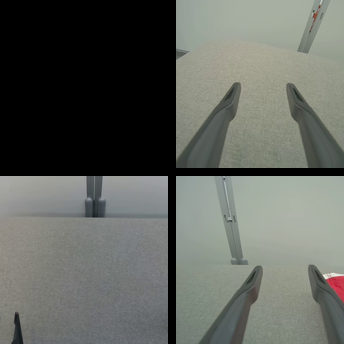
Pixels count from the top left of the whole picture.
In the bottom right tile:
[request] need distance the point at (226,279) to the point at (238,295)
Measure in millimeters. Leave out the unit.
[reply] 310
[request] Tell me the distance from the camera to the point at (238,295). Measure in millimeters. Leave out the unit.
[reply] 81
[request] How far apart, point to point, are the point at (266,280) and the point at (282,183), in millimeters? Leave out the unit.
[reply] 473
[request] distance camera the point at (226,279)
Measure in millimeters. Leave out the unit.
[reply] 377
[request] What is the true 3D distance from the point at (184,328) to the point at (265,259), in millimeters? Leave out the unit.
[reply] 556
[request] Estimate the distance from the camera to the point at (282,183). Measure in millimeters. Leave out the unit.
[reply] 535
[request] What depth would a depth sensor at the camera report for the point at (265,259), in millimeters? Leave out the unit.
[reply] 754
